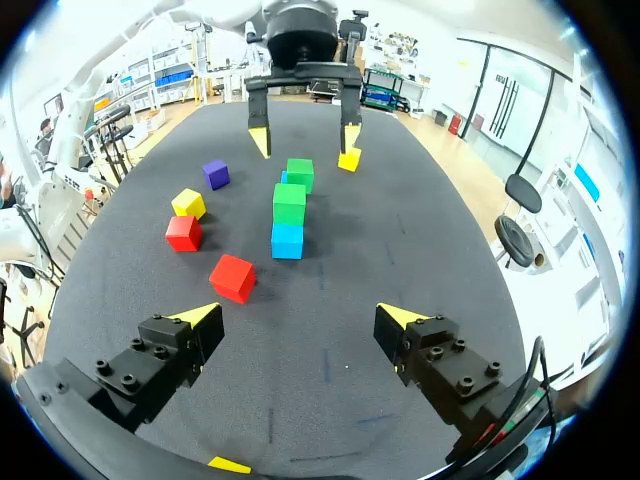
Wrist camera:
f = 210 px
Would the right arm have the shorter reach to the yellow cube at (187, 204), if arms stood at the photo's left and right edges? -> no
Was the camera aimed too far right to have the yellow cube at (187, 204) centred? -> yes
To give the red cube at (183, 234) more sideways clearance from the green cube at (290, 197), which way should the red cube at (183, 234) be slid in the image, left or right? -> left
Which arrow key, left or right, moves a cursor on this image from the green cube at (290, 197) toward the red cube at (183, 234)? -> left
